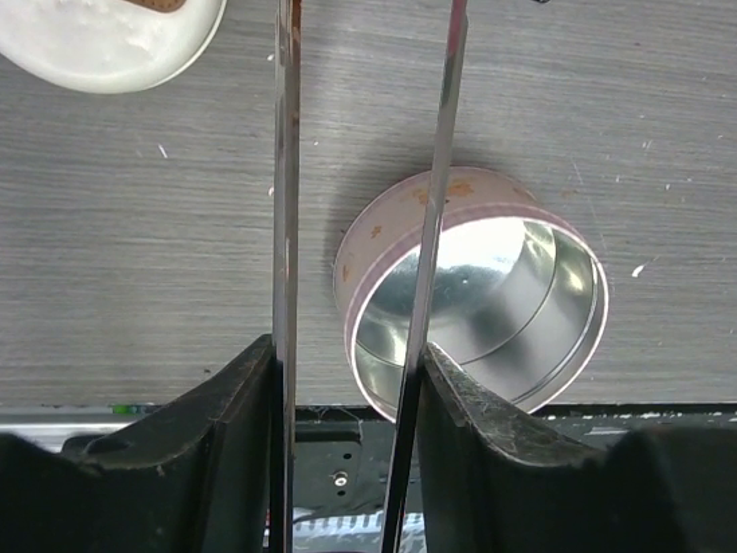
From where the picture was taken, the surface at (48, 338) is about 296 mm away.
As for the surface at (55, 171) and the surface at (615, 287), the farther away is the surface at (615, 287).
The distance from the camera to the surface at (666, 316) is 368 mm.
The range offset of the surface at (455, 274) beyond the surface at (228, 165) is 57 mm.
